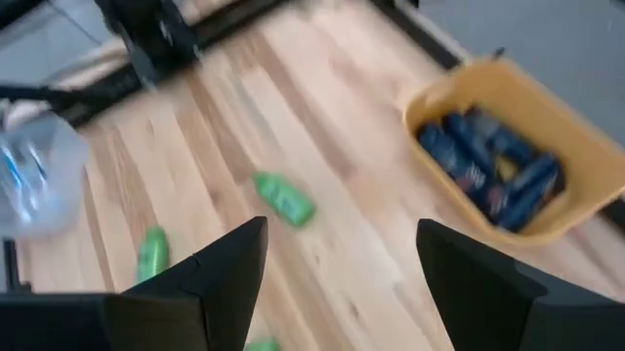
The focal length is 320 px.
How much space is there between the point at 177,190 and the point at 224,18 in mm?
354

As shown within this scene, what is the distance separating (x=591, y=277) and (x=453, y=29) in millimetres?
1591

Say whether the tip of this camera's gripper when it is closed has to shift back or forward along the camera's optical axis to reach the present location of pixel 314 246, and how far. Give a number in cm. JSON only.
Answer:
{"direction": "forward", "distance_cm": 30.7}

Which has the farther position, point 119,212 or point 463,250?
point 119,212

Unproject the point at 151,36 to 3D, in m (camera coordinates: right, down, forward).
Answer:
(-0.276, -0.240, 0.540)

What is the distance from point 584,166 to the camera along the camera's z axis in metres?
0.340

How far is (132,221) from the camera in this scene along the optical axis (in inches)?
19.21

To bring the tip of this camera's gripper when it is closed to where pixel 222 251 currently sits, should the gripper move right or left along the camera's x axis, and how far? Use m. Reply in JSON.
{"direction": "left", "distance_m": 0.033}

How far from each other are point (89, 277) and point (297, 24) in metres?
0.540

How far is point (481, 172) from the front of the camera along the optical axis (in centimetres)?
38.3

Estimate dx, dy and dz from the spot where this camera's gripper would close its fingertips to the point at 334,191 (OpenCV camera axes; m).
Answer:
(0.019, 0.002, 0.333)

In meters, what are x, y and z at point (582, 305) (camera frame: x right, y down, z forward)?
(0.043, 0.021, 0.051)

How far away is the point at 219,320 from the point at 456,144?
1.279 ft

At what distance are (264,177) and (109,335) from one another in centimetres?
41.3

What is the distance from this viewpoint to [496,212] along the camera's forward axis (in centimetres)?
36.5

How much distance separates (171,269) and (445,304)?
0.236 feet

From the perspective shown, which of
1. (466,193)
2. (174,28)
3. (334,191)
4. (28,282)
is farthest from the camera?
(174,28)

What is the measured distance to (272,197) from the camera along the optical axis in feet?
1.404

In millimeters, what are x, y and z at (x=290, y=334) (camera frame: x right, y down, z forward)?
(-27, 190, 380)

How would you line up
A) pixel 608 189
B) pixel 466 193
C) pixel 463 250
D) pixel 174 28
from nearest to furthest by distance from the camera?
1. pixel 463 250
2. pixel 608 189
3. pixel 466 193
4. pixel 174 28

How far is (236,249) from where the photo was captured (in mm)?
79

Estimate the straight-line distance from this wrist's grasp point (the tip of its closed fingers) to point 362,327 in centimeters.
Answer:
30.5

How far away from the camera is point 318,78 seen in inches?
20.74

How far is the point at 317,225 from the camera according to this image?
1.400 ft

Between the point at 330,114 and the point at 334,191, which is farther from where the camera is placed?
the point at 330,114

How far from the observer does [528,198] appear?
35.5 centimetres

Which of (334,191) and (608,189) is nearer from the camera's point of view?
(608,189)
